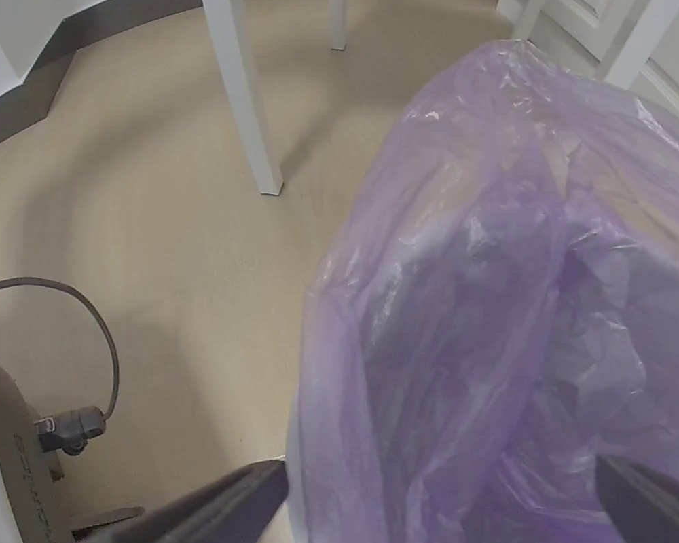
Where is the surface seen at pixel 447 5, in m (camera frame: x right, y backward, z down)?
(0.233, -0.740, -0.681)

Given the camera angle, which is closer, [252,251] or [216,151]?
[252,251]

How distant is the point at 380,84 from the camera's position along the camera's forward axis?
57.6 cm

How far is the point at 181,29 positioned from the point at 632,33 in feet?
2.928

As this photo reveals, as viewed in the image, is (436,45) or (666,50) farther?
(436,45)

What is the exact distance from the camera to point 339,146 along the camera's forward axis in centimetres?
50.6

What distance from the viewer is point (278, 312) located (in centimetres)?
39.2

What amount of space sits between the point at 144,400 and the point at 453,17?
93.5 cm

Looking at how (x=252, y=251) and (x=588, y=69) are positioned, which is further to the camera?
(x=588, y=69)

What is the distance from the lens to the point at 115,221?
47.4cm

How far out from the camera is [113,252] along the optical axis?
450mm

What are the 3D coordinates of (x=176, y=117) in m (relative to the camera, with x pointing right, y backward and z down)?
(-0.282, -0.566, -0.254)

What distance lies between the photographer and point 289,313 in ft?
1.282

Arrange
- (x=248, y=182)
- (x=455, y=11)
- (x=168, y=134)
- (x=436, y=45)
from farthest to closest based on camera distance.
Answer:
(x=455, y=11) → (x=436, y=45) → (x=168, y=134) → (x=248, y=182)

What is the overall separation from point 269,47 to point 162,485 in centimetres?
73.4

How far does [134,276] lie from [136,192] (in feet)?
0.460

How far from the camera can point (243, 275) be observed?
1.365ft

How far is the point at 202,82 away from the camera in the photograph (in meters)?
0.608

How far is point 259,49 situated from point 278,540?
0.787 m

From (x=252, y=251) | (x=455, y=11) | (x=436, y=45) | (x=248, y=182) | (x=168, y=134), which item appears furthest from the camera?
(x=455, y=11)

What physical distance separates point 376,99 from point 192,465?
56.6 cm

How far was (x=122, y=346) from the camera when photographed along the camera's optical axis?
390 mm

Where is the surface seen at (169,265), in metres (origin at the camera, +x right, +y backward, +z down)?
(-0.211, -0.432, -0.008)
